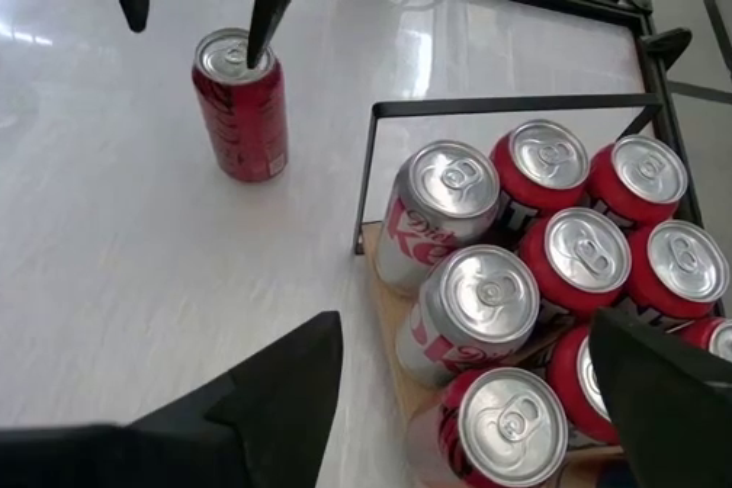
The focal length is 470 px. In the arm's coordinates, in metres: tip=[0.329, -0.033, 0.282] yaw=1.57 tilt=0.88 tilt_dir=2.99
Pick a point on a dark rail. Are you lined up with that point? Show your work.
Dark rail: pixel (510, 105)
Where the gripper would land if it went straight down: (364, 469)
Offset right in the image ≈ 0.062 m
Offset up in the image ≈ 0.192 m
Image right, in the arm's axes = (cos(yaw), sin(yaw)) = (cos(1.57), sin(1.57)) = (0.001, 1.000)
Image up, in the arm's axes = (-sin(yaw), cos(yaw)) = (-1.000, 0.001)
Move = offset right × image right + offset up × image up = 0.062 × (0.001, 1.000) + 0.192 × (-1.000, 0.001) = (-0.192, 0.062) m
Target = tip + move = (0.329, -0.033) + (-0.192, 0.062) = (0.137, 0.029) m
Distance to move = √((-0.192)² + 0.062²) = 0.202 m
Lined up (within 0.02 m)? 0.202 ≥ 0.02, so no
